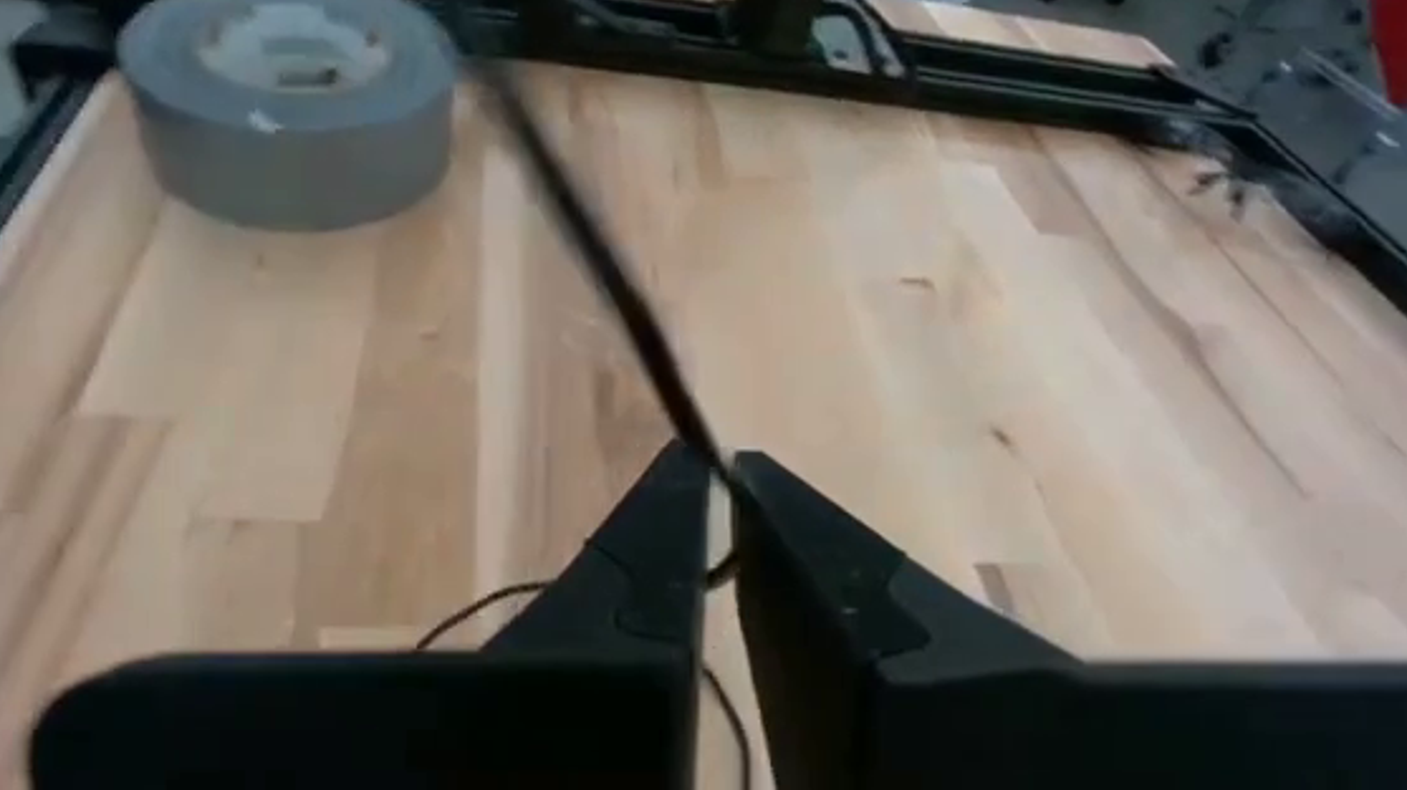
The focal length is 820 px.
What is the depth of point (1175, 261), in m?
0.465
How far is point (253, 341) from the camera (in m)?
0.299
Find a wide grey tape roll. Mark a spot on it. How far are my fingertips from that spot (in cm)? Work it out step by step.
Where the fingertips would meet: pixel (722, 480), depth ≈ 10.9 cm
Wide grey tape roll: pixel (304, 104), depth ≈ 32.3 cm
Ahead = object depth - fingertip depth = 32.3 - 10.9 = 21.4 cm
Right of the fingertips ≈ -14.5 cm
Down from the fingertips ≈ -11.2 cm
Distance = sqrt(ahead^2 + right^2 + down^2) = sqrt(21.4^2 + (-14.5)^2 + (-11.2)^2) = 28.2 cm
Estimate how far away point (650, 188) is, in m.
0.413
